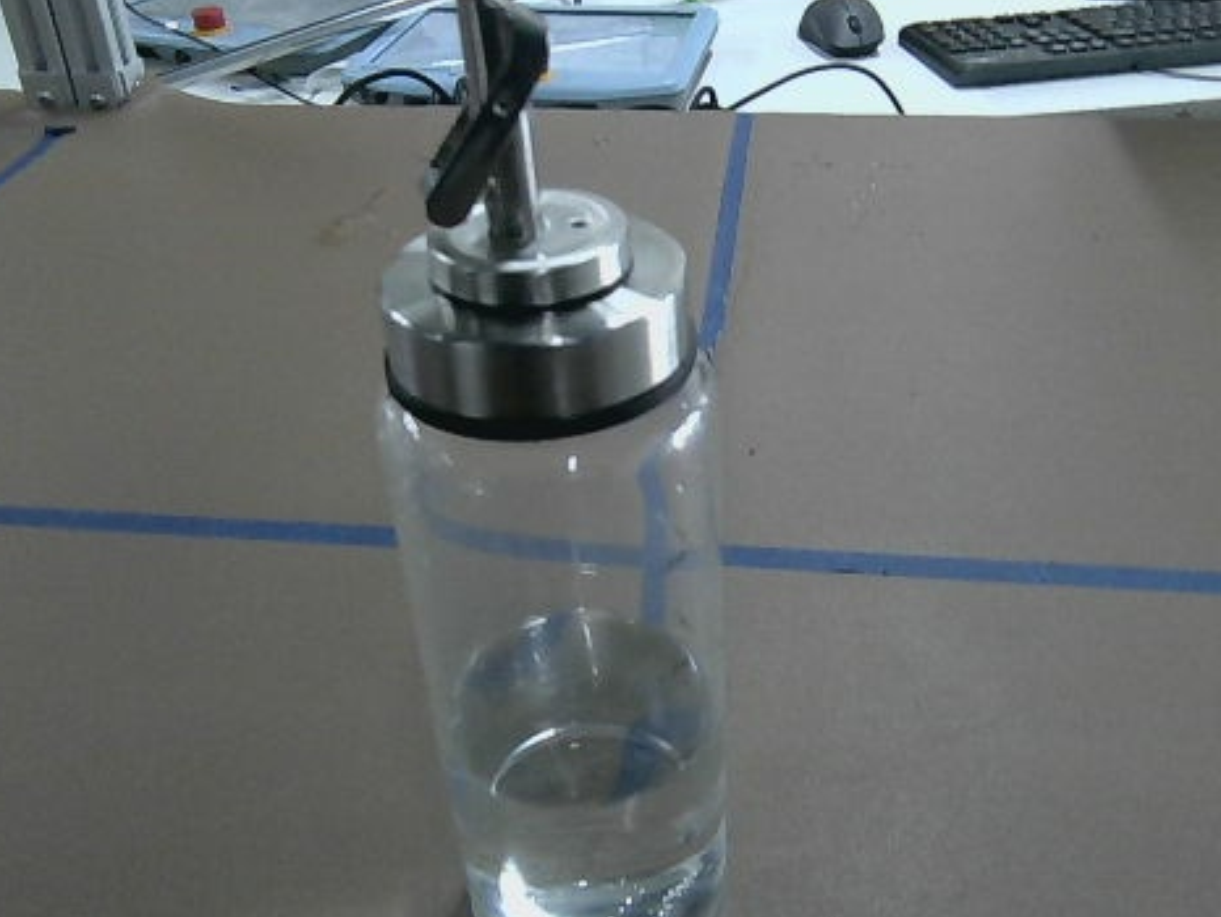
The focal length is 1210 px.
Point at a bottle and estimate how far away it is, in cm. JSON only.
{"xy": [548, 407], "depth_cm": 18.3}
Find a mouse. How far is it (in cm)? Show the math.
Pixel: (839, 27)
Edge pixels: (800, 24), (881, 24)
Apparent size = 881 − 800 = 81 px
Physical size ≈ 7.7 cm
Depth = focal length × physical size ÷ apparent size = 1210 × 7.7 ÷ 81 = 115.0 cm
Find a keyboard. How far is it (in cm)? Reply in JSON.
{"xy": [1143, 35], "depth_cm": 108.0}
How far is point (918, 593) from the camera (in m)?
0.376
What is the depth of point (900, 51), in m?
1.122
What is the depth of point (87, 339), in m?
0.516
